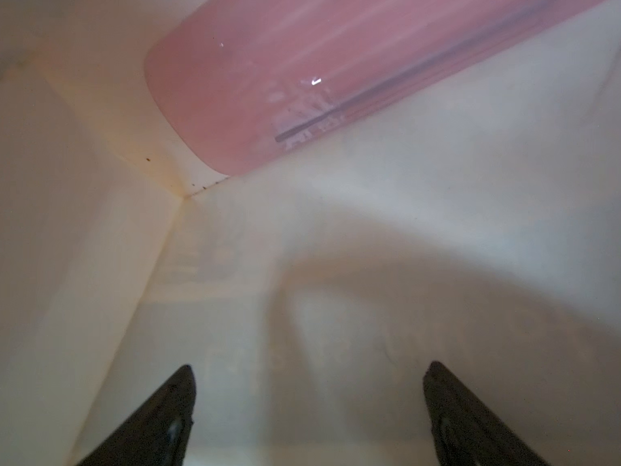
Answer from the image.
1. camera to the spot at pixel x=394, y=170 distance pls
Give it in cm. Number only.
14.7
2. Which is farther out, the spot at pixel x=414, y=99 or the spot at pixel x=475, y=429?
spot at pixel x=414, y=99
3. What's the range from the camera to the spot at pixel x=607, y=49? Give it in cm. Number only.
11.2
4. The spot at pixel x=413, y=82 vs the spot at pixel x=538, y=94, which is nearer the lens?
spot at pixel x=538, y=94
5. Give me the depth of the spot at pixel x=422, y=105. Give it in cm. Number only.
14.3
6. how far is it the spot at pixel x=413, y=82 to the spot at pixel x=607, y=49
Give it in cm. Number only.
7.8
